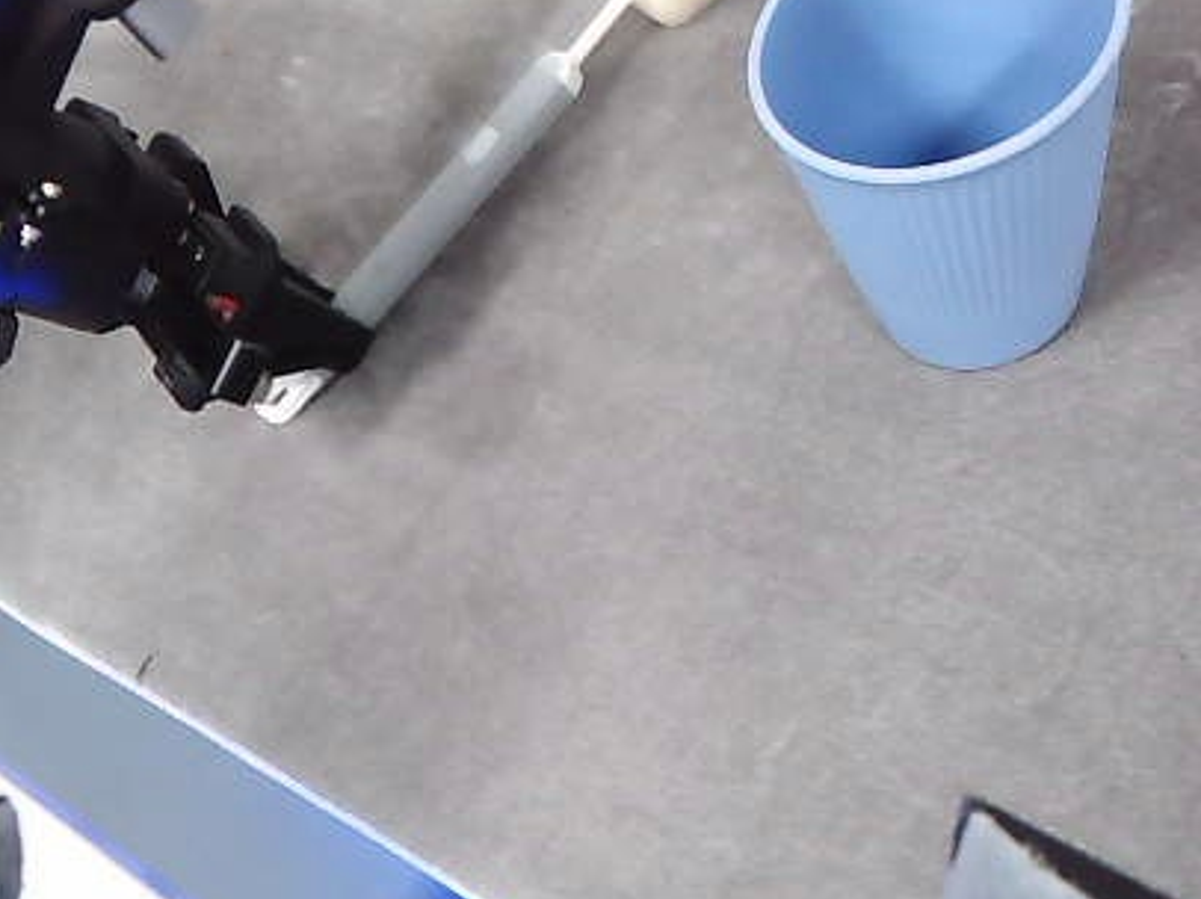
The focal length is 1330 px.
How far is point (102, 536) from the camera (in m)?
0.51
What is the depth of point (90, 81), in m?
0.61
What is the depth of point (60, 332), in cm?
55.9
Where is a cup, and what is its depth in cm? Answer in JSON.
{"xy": [933, 66], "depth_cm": 35.9}
